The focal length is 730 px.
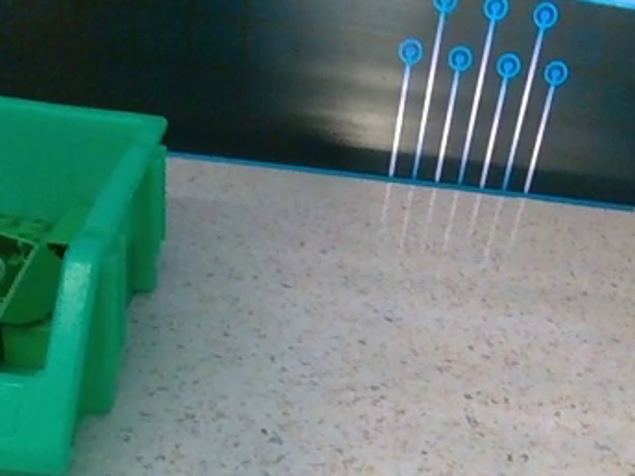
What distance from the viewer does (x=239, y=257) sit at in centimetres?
40.9

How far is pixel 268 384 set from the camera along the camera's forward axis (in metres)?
0.31

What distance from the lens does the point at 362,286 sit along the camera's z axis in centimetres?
39.3

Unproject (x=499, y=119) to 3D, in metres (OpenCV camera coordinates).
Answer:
(0.139, -0.091, 0.549)

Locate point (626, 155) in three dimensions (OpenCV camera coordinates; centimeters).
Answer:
(24.6, -6.6, 55.9)

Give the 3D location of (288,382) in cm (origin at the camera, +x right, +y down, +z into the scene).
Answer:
(-1.2, 6.3, 31.5)

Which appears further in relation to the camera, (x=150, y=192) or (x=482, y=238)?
(x=482, y=238)

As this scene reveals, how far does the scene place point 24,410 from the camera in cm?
22.7

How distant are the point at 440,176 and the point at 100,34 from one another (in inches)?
10.42

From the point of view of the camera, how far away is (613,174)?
1.857 feet

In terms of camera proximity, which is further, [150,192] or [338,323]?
[338,323]

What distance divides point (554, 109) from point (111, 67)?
1.069ft

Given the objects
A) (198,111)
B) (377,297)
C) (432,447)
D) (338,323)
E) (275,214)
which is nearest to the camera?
(432,447)

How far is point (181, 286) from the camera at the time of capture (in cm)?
37.5

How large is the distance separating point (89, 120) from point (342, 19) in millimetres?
231

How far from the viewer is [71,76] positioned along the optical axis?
0.54 meters

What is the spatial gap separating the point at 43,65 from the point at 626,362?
43.7 cm

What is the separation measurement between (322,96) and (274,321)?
0.24 meters

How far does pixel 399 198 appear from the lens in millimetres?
509

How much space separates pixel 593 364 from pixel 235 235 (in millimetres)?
215

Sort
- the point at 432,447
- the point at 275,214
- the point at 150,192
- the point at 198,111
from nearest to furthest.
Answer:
1. the point at 432,447
2. the point at 150,192
3. the point at 275,214
4. the point at 198,111

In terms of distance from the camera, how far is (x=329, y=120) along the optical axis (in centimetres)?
55.4

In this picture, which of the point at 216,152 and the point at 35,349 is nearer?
the point at 35,349
